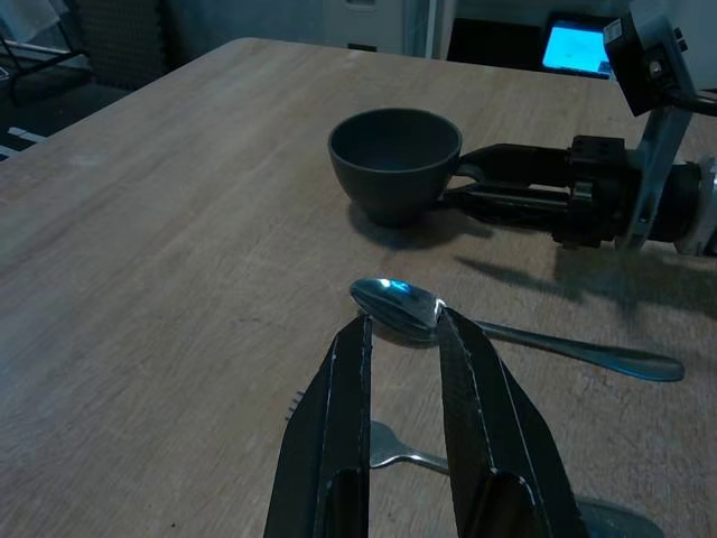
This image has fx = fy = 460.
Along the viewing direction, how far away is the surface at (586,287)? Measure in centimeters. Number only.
31.5
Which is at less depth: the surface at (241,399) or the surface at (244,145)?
surface at (241,399)
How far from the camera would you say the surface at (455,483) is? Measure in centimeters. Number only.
8.0
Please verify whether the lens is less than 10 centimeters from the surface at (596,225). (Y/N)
N.
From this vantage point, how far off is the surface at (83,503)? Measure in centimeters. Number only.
21.6
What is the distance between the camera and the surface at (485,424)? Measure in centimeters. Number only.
7.3
